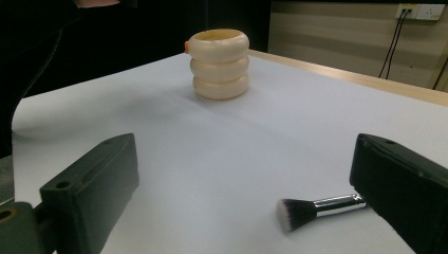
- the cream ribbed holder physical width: 3.8 inches
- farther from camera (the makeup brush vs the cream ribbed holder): The cream ribbed holder
